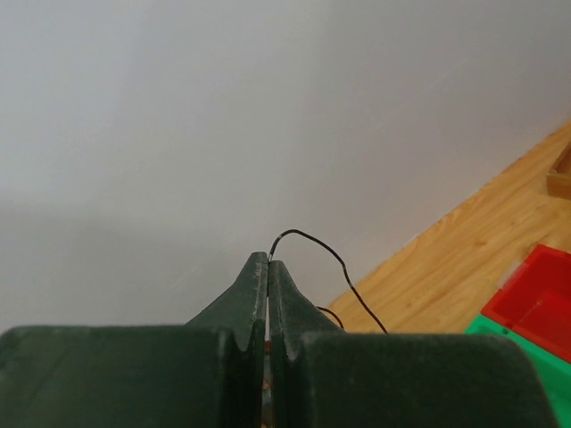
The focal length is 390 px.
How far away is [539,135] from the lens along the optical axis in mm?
678

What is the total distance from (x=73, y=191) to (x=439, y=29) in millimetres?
504

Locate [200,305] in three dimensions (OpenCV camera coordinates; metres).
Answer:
(-0.130, 0.139, 0.580)

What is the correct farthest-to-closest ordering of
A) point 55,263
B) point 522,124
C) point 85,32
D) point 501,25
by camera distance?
point 522,124
point 501,25
point 55,263
point 85,32

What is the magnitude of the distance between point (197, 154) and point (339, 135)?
0.642 feet

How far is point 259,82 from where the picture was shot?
0.46 meters

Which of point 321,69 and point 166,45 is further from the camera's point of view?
point 321,69

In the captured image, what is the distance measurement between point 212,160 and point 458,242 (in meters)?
0.42

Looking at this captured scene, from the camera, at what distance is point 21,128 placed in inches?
15.18

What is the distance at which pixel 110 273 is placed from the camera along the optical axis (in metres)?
0.50

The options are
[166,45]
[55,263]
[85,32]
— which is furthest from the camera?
[55,263]

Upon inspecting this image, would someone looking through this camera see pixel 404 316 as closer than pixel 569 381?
No

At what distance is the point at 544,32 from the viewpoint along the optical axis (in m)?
0.58

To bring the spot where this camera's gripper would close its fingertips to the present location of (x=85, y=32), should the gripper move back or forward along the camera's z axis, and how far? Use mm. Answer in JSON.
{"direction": "forward", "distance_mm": 221}

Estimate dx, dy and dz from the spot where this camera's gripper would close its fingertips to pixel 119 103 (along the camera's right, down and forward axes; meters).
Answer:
(-0.174, -0.140, 0.262)

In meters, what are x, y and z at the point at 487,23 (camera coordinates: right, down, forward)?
(0.277, -0.262, 0.538)

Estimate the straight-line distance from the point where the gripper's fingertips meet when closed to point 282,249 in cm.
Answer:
44.0

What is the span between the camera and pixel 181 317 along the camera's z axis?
1.897 ft

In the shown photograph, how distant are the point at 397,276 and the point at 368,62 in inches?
13.55

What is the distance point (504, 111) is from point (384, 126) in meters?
0.22

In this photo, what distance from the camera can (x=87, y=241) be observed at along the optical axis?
469 mm

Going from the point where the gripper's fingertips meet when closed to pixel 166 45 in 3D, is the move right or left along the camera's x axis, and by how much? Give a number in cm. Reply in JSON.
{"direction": "left", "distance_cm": 12.0}

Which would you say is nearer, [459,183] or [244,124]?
[244,124]

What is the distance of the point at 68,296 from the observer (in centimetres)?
49.3

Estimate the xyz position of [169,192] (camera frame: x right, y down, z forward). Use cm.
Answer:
(-14.6, -2.7, 48.1)

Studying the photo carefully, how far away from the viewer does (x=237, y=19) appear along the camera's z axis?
417 millimetres

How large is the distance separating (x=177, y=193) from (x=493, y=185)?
534 millimetres
